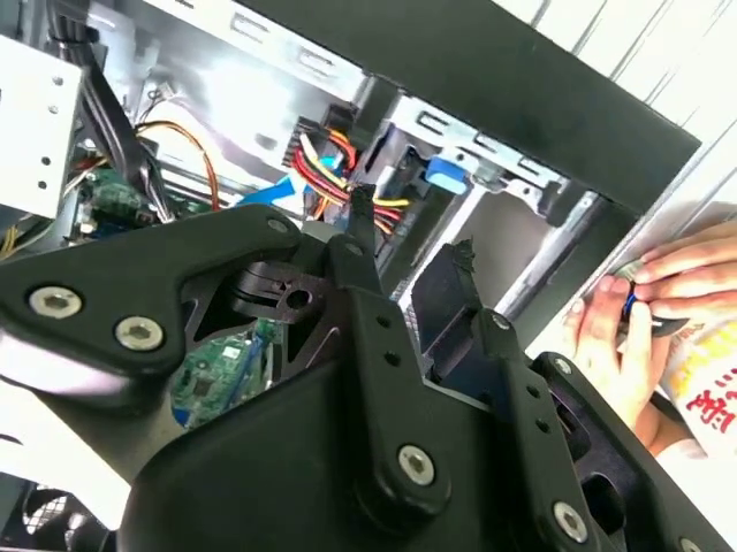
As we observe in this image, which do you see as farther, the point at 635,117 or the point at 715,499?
the point at 715,499

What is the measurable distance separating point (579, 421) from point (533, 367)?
18 mm

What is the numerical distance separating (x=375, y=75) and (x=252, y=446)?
13.0cm

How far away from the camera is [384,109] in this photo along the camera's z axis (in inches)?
6.34

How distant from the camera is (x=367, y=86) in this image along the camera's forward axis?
0.16 meters

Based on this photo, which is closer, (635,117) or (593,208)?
(635,117)

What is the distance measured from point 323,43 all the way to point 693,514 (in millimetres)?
153

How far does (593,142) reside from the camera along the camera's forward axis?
0.17 m

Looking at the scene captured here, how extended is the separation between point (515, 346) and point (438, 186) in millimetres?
100

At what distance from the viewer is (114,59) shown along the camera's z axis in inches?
9.26

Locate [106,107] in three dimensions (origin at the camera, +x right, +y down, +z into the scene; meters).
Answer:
(-0.106, -0.068, 0.185)

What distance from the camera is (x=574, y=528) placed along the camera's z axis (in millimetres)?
66

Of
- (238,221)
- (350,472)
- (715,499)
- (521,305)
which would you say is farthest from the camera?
(715,499)

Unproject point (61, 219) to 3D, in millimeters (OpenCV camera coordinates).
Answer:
(-222, -40, 330)

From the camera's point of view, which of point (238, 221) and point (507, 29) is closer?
point (238, 221)

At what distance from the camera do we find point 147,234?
84 millimetres

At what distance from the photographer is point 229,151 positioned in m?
0.33

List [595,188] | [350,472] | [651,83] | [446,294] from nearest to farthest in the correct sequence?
[350,472], [446,294], [595,188], [651,83]

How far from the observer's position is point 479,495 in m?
0.07

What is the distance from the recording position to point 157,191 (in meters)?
0.25

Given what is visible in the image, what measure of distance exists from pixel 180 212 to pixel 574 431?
0.809 feet

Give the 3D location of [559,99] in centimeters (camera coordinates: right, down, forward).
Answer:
(6.9, -6.3, 16.4)

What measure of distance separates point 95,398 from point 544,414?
0.08 m
